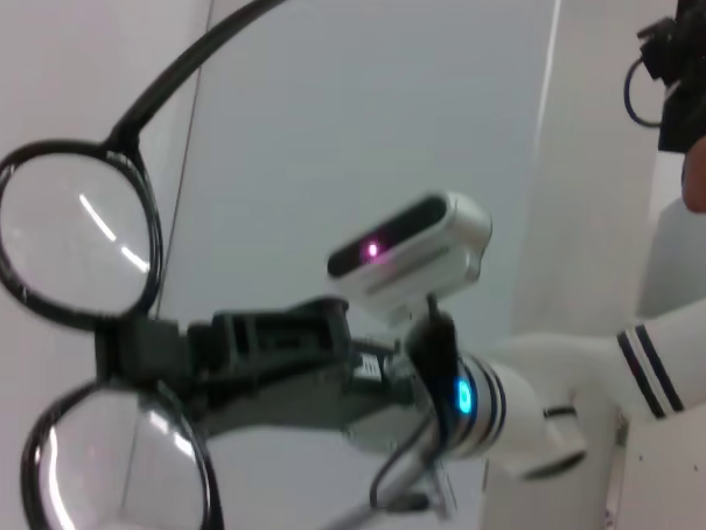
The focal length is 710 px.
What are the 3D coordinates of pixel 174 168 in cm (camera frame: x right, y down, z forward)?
(-20.2, -10.9, 80.5)

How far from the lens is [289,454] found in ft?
2.557

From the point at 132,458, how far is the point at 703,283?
7.743ft

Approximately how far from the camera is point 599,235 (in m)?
1.941

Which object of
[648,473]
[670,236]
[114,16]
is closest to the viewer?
[114,16]

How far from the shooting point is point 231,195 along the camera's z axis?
80.7 cm

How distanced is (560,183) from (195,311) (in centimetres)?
122.9

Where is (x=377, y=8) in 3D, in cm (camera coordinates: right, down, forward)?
(2.7, -28.2, 78.6)

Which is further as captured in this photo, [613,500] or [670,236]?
[670,236]

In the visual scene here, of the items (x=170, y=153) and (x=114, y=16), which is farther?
(x=170, y=153)

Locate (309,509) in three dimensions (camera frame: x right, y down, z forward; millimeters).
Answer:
(-47, 264, 770)

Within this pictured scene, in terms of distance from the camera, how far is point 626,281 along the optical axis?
204.5 centimetres

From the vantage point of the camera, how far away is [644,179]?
83.09 inches

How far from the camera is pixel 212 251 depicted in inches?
31.85

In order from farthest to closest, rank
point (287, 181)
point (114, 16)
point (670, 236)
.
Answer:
point (670, 236) > point (287, 181) > point (114, 16)

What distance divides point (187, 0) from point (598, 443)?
1.554m

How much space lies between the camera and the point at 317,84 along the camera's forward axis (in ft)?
2.603

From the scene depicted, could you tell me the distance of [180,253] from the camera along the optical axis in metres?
0.816

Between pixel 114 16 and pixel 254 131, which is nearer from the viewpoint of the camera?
pixel 114 16

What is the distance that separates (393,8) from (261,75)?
0.536 ft

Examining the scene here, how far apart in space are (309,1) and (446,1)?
152mm

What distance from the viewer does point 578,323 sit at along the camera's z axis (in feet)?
6.110

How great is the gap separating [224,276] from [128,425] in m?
0.199
